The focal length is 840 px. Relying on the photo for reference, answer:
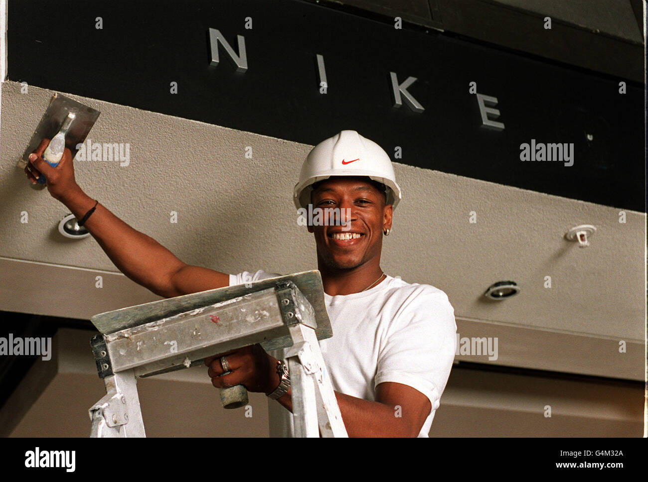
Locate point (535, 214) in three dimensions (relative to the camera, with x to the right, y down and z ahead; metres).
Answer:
(0.90, -0.11, 3.56)

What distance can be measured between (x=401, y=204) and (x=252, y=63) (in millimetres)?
840

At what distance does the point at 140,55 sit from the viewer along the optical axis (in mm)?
2855

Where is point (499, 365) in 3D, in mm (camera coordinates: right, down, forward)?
(1006, 712, 4789)

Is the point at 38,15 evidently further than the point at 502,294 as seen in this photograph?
No

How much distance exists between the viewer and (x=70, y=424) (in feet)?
14.4

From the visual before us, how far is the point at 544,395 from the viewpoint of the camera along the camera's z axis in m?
5.05

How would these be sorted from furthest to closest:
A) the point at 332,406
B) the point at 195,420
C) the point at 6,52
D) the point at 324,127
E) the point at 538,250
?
the point at 195,420 > the point at 538,250 > the point at 324,127 > the point at 6,52 > the point at 332,406

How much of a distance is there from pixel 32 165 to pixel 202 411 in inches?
92.1

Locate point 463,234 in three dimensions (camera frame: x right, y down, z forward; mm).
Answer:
(613, -27, 3682)

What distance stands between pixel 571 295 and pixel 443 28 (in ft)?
5.12

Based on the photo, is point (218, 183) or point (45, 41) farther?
point (218, 183)

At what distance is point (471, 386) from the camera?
4.96 meters

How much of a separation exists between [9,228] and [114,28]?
97 cm

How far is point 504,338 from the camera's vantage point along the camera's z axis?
14.9 feet

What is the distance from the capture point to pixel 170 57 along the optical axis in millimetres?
2906

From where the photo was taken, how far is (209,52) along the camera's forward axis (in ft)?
9.76

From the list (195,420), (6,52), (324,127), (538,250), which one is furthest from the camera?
(195,420)

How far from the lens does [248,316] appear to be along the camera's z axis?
162 cm

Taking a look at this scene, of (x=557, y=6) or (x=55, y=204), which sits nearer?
(x=55, y=204)

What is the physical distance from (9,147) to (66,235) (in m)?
0.60

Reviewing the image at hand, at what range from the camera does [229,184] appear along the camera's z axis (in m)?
3.24

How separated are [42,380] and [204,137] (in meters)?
1.98
